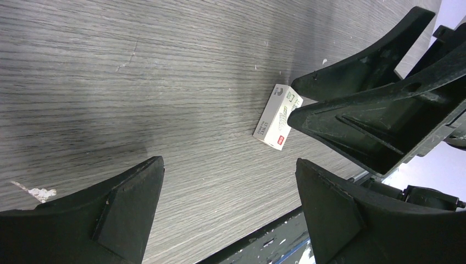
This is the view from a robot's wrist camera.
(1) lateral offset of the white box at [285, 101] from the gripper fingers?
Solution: 5.1 cm to the right
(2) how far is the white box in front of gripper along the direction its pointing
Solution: 7.7 cm
